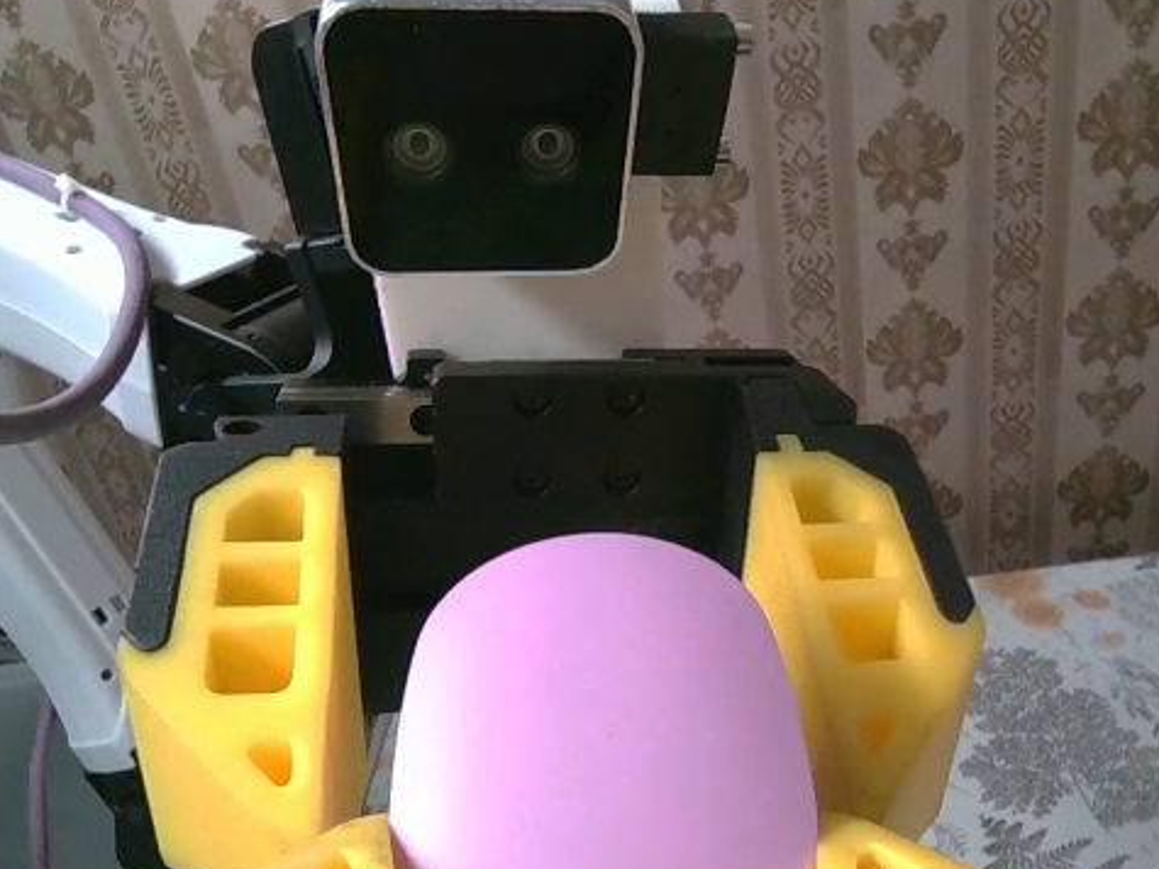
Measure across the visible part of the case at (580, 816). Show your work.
Actual size ≈ 3.8 cm
Edge pixels: (389, 816), (816, 816)
Apparent size = 816 - 389 = 427 px
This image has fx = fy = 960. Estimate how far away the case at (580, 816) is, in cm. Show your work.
Depth = focal length × actual size / apparent size = 960 × 3.8 / 427 = 8.5 cm
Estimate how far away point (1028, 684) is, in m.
0.589
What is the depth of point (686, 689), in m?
0.090
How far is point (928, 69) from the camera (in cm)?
60.8
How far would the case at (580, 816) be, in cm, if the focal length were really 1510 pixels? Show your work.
Depth = focal length × actual size / apparent size = 1510 × 3.8 / 427 = 13.4 cm
